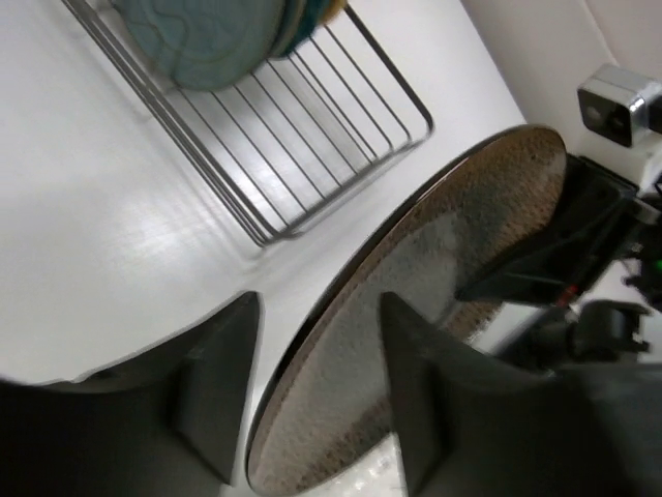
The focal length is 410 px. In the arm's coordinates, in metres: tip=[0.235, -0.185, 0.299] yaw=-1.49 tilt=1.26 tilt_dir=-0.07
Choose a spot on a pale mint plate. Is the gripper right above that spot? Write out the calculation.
Pale mint plate: pixel (205, 44)
Where the gripper would land: (318, 298)
Error right in the image ≈ -0.042 m
Error up in the image ≈ 0.299 m
Image right, in the arm's axes = (cos(yaw), sin(yaw)) = (cos(-1.49), sin(-1.49)) = (0.081, -0.997)
Image up, in the arm's axes = (-sin(yaw), cos(yaw)) = (0.997, 0.081)
Move = error right × image right + error up × image up = -0.042 × (0.081, -0.997) + 0.299 × (0.997, 0.081) = (0.295, 0.066) m
New position = tip + move = (0.235, -0.185) + (0.295, 0.066) = (0.530, -0.119) m
Length of the move = √(0.295² + 0.066²) = 0.302 m
Lined up (within 0.02 m)? 0.302 ≥ 0.02, so no
